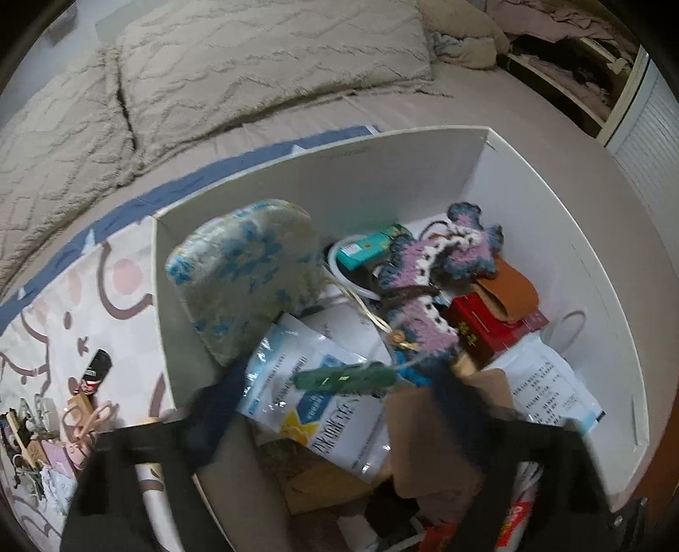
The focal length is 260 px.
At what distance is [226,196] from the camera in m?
0.14

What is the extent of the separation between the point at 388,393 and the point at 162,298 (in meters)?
0.14

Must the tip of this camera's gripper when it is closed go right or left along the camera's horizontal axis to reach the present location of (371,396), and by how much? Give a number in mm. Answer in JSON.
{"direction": "right", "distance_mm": 20}

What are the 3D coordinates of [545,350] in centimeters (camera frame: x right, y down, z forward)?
(15.7, 4.4, 14.6)

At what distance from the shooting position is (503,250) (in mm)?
206

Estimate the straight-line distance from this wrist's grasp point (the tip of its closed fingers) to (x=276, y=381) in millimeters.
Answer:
39

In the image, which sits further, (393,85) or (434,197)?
(393,85)

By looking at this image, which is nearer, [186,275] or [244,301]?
[186,275]

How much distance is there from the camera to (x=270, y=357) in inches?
5.77

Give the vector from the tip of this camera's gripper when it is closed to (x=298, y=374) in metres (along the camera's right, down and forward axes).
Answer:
(-0.021, 0.012, 0.011)

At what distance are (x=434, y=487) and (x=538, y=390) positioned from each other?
0.09 metres

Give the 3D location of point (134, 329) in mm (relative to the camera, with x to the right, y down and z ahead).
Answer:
(-208, 39, 207)

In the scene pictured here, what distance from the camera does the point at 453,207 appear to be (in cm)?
21.3

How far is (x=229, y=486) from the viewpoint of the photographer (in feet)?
0.29

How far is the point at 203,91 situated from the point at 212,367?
45.7 cm

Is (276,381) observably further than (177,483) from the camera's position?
Yes

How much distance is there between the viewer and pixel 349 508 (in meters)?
0.12

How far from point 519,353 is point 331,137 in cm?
32.1

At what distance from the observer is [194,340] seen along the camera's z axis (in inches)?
5.05

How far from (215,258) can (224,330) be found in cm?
4.5

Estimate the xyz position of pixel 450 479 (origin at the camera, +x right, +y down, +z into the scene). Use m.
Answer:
(0.060, 0.100, 0.102)

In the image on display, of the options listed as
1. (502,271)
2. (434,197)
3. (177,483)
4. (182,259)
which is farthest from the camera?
(434,197)

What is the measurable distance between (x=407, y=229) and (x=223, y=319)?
18.6 centimetres

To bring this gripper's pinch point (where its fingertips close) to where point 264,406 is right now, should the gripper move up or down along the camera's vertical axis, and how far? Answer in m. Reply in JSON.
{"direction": "down", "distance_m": 0.030}

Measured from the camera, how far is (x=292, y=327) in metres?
0.15

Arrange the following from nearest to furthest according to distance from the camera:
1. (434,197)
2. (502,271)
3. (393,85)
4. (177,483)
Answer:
(177,483) < (502,271) < (434,197) < (393,85)

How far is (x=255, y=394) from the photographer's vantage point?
13.7 centimetres
